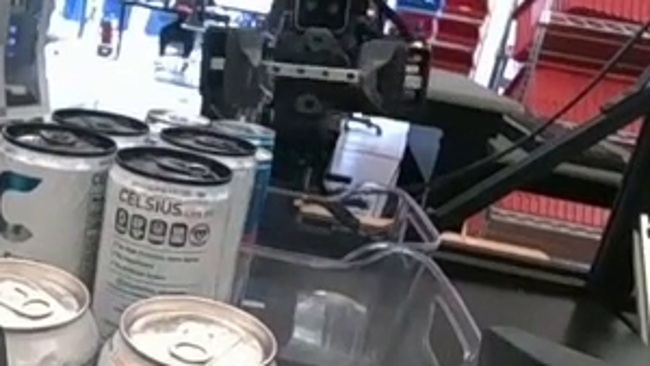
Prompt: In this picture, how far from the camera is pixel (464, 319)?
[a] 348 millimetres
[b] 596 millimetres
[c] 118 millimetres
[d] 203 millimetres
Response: a

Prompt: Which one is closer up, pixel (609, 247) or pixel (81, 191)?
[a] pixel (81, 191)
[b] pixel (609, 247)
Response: a

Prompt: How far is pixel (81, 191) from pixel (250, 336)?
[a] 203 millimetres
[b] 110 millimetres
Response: b

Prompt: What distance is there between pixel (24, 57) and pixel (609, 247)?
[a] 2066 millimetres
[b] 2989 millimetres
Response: a

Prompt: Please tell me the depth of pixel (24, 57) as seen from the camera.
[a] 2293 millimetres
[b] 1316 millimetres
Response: a

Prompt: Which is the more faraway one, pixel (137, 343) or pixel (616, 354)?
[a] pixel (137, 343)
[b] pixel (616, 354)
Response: b

